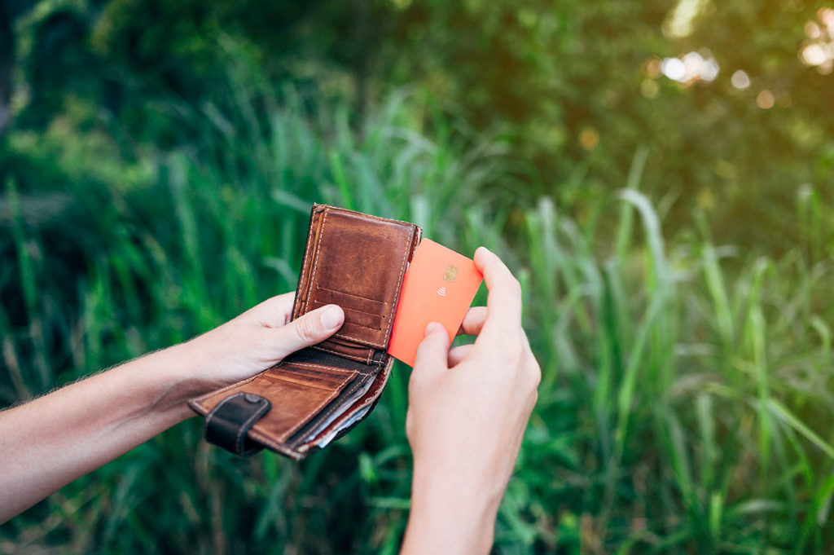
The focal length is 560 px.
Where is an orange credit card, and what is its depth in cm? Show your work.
Location: (431, 297)
Edge pixels: (396, 357), (456, 253)
Span in pixels = sqrt((456 - 396)^2 + (357 - 253)^2) = 120 px
Real span ≈ 8.4 cm
Depth = focal length * real span / span in pixels = 560 * 8.4 / 120 = 39.2 cm
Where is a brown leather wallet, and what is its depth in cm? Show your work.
Location: (334, 362)
Edge pixels: (243, 455), (391, 219)
Span in pixels = sqrt((391 - 243)^2 + (455 - 219)^2) = 279 px
Real span ≈ 19.7 cm
Depth = focal length * real span / span in pixels = 560 * 19.7 / 279 = 39.5 cm
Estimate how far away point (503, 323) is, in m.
0.344
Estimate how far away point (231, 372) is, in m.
0.398
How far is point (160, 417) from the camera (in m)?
0.407
